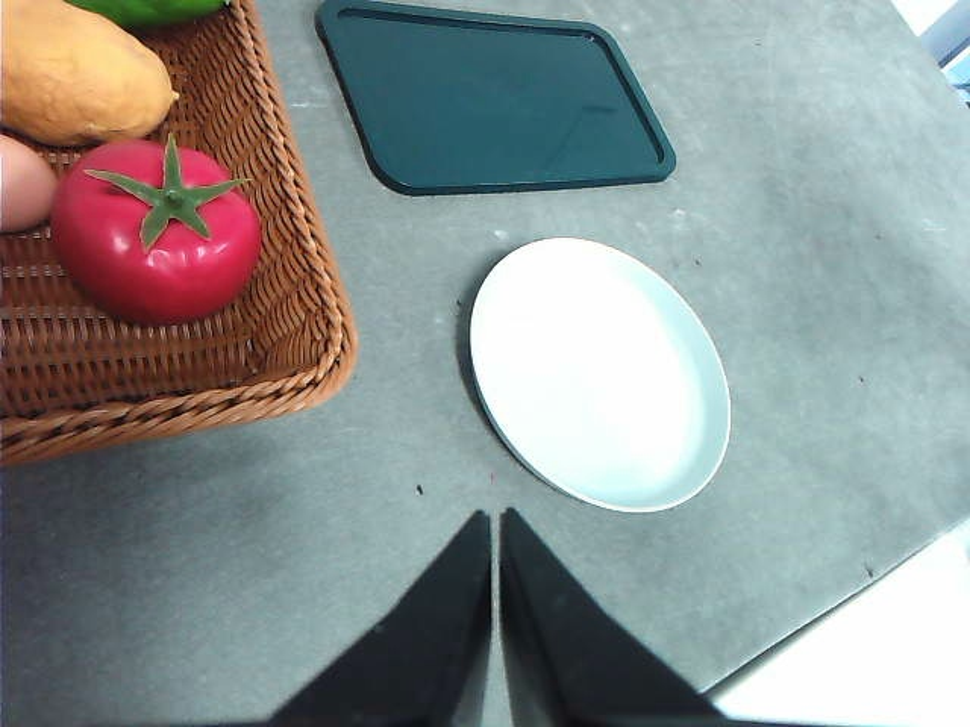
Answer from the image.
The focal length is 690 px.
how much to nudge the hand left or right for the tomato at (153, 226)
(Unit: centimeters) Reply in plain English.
Close to 13.9 centimeters to the left.
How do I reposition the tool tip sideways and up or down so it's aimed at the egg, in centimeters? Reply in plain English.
Just 20.7 centimeters to the left and 4.0 centimeters up.
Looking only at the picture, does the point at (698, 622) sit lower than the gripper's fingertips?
Yes.
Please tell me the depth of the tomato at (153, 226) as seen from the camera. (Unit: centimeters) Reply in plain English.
It's about 27.9 centimeters away.
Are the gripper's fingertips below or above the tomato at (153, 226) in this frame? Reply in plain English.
The gripper's fingertips appear below the tomato at (153, 226) in the frame.
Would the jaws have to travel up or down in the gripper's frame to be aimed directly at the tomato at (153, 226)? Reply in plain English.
For pointing at the tomato at (153, 226), the required vertical shift in the gripper's frame is up.
